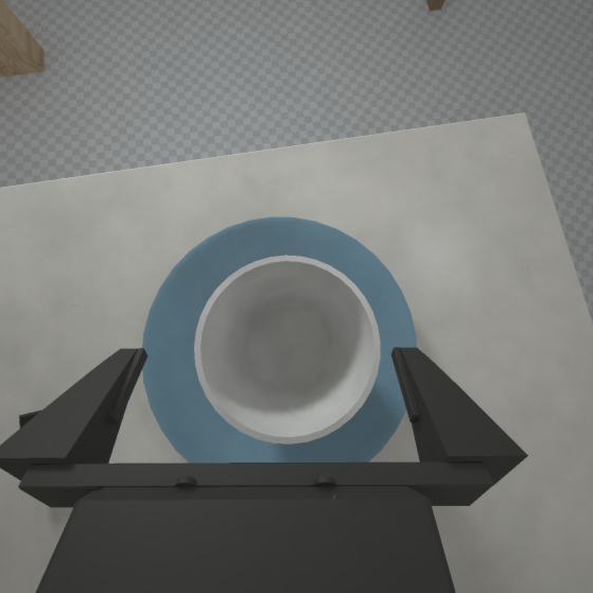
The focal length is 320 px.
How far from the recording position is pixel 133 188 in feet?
0.828

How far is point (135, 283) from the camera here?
0.787 ft

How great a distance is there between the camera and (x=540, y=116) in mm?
1173

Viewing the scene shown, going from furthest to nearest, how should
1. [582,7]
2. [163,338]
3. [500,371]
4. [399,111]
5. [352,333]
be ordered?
[582,7]
[399,111]
[500,371]
[163,338]
[352,333]

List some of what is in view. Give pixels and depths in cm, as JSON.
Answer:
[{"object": "plate", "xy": [184, 311], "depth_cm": 22.3}, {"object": "cup", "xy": [286, 349], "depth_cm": 22.7}]

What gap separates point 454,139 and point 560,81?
1442 millimetres

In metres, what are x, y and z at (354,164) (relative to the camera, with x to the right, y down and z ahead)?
(0.048, -0.108, 0.260)

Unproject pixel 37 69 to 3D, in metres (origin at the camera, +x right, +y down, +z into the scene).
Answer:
(-0.931, -0.816, 1.139)

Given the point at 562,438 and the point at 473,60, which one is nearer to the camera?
the point at 562,438

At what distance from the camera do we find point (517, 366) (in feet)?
0.777

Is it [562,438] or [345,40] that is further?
[345,40]

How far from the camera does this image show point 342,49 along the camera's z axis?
1200mm

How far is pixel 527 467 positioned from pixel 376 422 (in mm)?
118

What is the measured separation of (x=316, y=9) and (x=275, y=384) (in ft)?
5.073

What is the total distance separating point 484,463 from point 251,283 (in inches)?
5.02

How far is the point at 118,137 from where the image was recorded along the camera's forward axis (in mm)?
1119

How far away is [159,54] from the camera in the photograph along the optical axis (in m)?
1.177

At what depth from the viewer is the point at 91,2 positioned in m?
1.207
